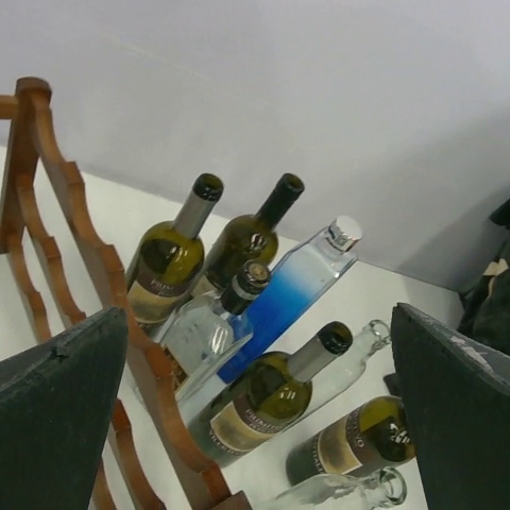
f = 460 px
**In the camera view, which side of the dark green wine bottle at column 363, row 443, right or left, faces away from the gripper?**
Right.

**With pixel x growing to the right, is the gripper's x-coordinate smaller or larger than the dark green wine bottle at column 363, row 443's in the camera image?**
Smaller.

